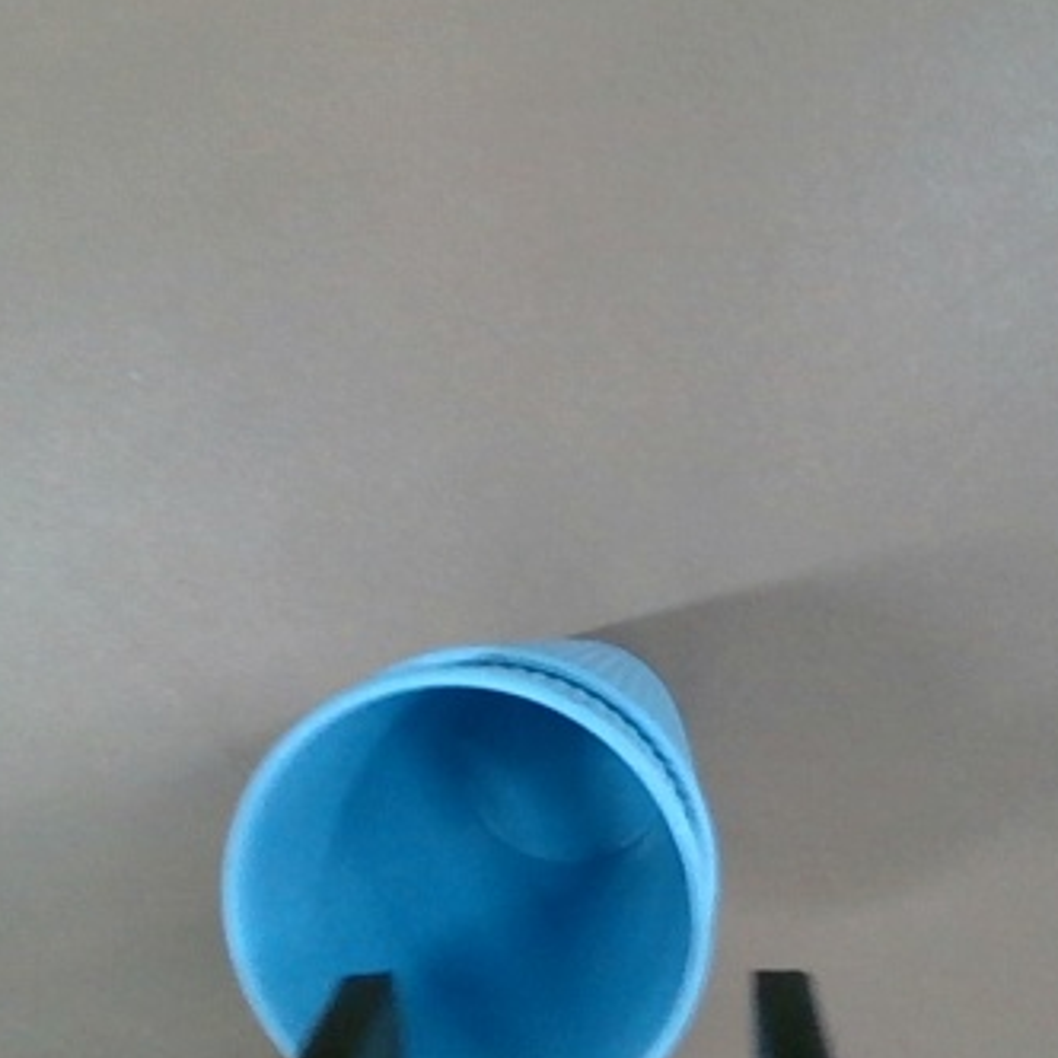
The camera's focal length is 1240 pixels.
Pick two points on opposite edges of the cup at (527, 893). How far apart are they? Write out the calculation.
Real size ~ 7.4 cm
Edge pixels: (225, 913), (718, 881)
Size in pixels = sqrt((718 - 225)**2 + (913 - 881)**2) = 494 px
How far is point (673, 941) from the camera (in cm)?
20.8
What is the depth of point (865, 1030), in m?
0.33
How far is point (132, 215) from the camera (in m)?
0.32
